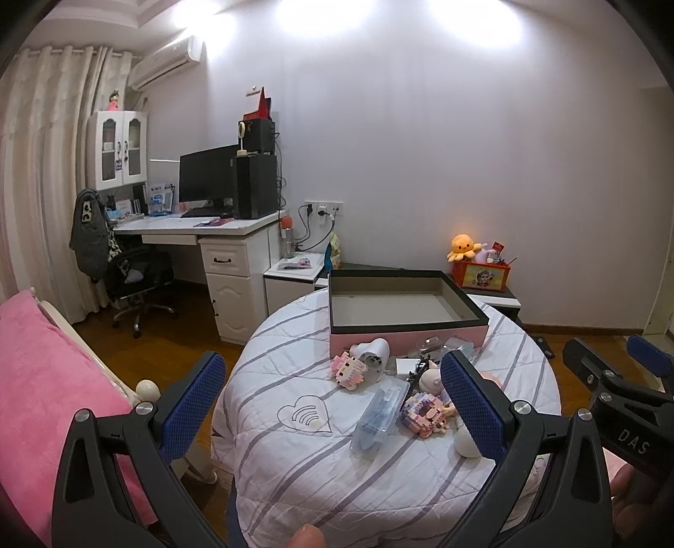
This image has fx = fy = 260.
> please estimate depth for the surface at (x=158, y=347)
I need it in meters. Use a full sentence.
The distance from the camera to the surface at (x=158, y=347) is 1.38 m.
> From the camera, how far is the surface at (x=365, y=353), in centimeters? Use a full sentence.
Seen from the camera, the surface at (x=365, y=353) lies at a depth of 35 cm.
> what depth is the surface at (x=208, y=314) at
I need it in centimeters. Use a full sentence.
The surface at (x=208, y=314) sits 180 cm from the camera.
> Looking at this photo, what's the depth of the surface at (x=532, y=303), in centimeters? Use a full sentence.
The surface at (x=532, y=303) is at a depth of 147 cm.
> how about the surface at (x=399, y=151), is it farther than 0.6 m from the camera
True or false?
True
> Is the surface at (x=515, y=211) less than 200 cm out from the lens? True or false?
True
